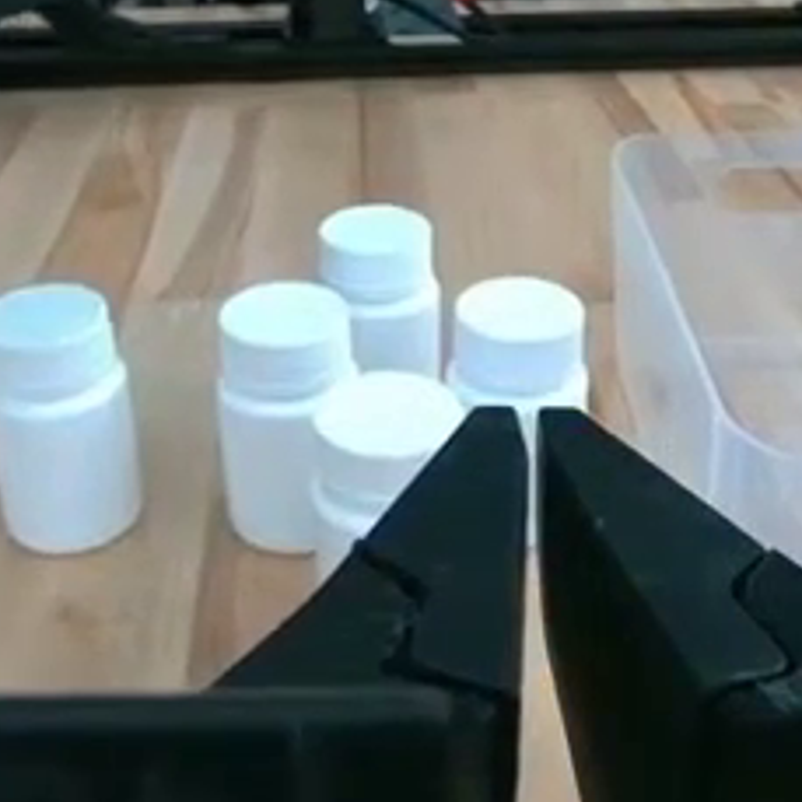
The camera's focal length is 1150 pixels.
For the cap at (288, 348), the width is 3.4cm.
The Euclidean distance from the outer bottle at (54, 379) to the cap at (288, 348) measures 6.4cm.
